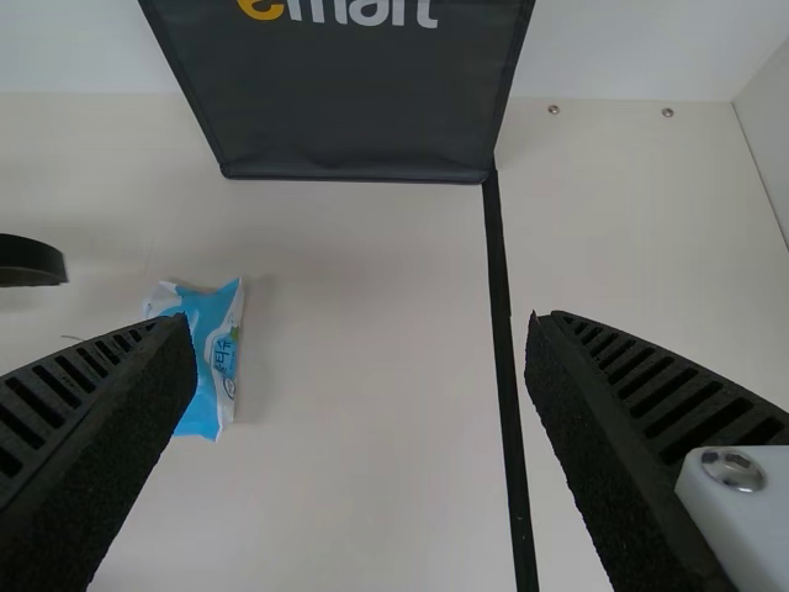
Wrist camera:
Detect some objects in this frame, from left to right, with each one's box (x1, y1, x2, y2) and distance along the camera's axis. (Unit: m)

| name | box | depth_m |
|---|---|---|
| black emart bag | [141, 0, 534, 183] | 0.436 |
| blue and white packet | [143, 279, 243, 440] | 0.434 |

